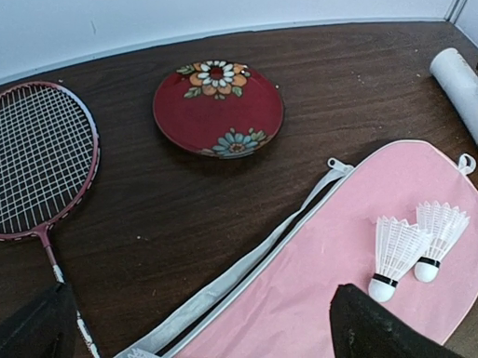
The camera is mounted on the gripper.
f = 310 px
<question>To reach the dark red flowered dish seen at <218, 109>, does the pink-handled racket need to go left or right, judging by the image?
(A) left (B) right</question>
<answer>(B) right</answer>
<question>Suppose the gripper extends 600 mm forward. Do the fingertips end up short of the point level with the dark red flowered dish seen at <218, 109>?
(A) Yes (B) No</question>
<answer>(B) No</answer>
